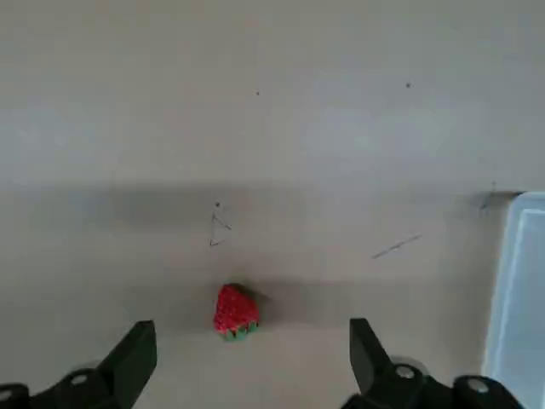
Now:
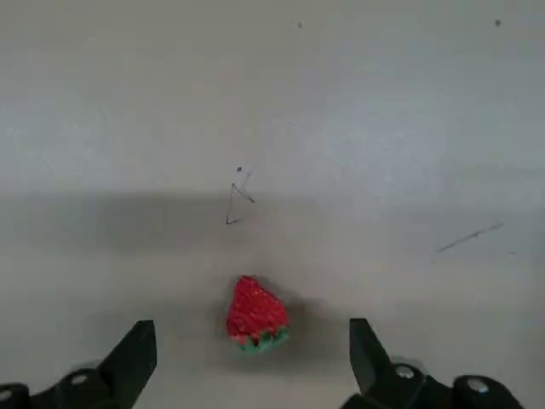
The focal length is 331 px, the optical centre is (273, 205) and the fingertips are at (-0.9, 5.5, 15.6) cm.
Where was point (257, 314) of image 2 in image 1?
[235, 314]
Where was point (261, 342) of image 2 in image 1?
[238, 334]
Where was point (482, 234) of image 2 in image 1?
[404, 245]
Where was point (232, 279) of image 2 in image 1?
[217, 287]
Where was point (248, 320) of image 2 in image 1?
[228, 318]
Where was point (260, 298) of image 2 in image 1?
[237, 302]
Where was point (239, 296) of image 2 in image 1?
[222, 300]
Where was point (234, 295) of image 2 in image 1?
[218, 299]
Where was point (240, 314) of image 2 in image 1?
[222, 314]
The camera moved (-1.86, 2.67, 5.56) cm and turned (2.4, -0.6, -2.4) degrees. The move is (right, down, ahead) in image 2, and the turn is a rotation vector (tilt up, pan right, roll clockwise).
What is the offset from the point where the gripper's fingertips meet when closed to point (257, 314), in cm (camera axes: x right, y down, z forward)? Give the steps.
Match in image 1: (235, 314)
Lens distortion: small
With the camera's turn undone = (235, 314) rotated by (-2.4, 0.6, 2.4) degrees = (233, 328)
Parallax in x = 233 - 257 = -24 px
Pixels from centre = 233 - 273 = -40 px
Depth = (focal length * move right - pixels from centre * move ahead) / parallax = (331 * (-1.86) - (-40) * 5.56) / (-24) = (-615.66 - (-222.4)) / (-24) = -393.26 / (-24) = 16.4 cm
Right of the camera = (x - centre x) * depth / focal length = (257 - 273) * 16.4 / 331 = -0.8 cm
Down from the camera = (y - centre y) * depth / focal length = (314 - 205) * 16.4 / 331 = 5.4 cm
Offset = (right, down, depth) - fingertips = (-0.8, 5.4, 16.4) - (-0.9, 5.5, 15.6) = (0.1, -0.1, 0.8) cm
If I closed now, would that point be between the fingertips? maybe
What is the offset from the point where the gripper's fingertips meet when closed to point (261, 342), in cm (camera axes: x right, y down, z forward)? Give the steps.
Match in image 1: (238, 334)
Lens distortion: small
With the camera's turn undone = (238, 334) rotated by (-2.4, 0.6, 2.4) degrees = (235, 349)
Parallax in x = 235 - 261 = -26 px
Pixels from centre = 235 - 273 = -38 px
Depth = (focal length * move right - pixels from centre * move ahead) / parallax = (331 * (-1.86) - (-38) * 5.56) / (-26) = (-615.66 - (-211.28)) / (-26) = -404.38 / (-26) = 15.6 cm
Right of the camera = (x - centre x) * depth / focal length = (261 - 273) * 15.6 / 331 = -0.6 cm
Down from the camera = (y - centre y) * depth / focal length = (342 - 205) * 15.6 / 331 = 6.5 cm
Offset = (right, down, depth) - fingertips = (-0.6, 6.5, 15.6) - (-0.9, 5.5, 15.6) = (0.3, 1.0, 0.0) cm
If I closed now, would that point be between the fingertips? maybe
